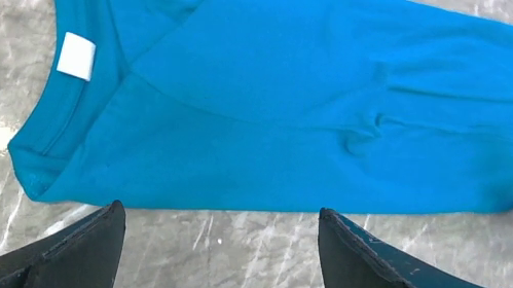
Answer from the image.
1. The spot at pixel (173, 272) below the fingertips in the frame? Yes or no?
Yes.
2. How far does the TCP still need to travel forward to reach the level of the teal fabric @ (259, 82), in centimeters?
The teal fabric: 18 centimeters.
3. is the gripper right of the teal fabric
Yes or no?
no
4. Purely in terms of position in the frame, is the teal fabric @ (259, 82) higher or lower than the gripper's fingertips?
In the frame, the teal fabric @ (259, 82) appears higher than the gripper's fingertips.
